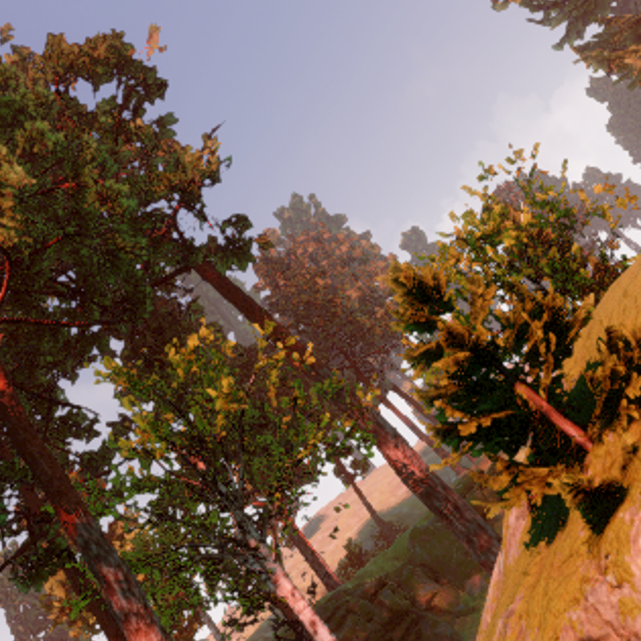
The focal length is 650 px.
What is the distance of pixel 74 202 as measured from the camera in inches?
1054

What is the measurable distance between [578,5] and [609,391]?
67993mm

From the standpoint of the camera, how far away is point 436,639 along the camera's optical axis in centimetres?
3735

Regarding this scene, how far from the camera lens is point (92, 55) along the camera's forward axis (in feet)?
114

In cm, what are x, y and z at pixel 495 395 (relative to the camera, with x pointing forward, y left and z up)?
(930, -249, -102)

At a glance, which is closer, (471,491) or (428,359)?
(428,359)

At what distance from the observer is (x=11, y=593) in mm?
79945

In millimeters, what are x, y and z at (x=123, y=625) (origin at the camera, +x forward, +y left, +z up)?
(18283, 5276, -8079)

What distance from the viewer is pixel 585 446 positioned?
28.1 ft

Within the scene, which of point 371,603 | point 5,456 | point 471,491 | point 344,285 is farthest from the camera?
point 344,285

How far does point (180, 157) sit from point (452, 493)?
21.0 meters

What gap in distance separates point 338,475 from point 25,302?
3736cm

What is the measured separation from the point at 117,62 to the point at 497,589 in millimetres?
33515

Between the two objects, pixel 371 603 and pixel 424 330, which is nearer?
pixel 424 330

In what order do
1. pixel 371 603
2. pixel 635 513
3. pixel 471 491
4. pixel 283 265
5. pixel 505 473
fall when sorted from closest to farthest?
1. pixel 635 513
2. pixel 505 473
3. pixel 371 603
4. pixel 471 491
5. pixel 283 265

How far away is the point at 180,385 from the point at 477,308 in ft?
102

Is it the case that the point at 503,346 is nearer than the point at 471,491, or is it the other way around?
the point at 503,346

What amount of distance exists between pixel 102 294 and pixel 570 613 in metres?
26.9

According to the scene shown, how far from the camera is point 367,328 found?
61869mm

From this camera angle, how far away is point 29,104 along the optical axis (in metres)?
28.5

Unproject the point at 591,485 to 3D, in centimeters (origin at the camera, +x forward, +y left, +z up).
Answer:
(686, -281, -167)

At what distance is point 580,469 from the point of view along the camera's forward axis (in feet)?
28.3

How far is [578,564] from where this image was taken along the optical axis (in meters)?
7.35
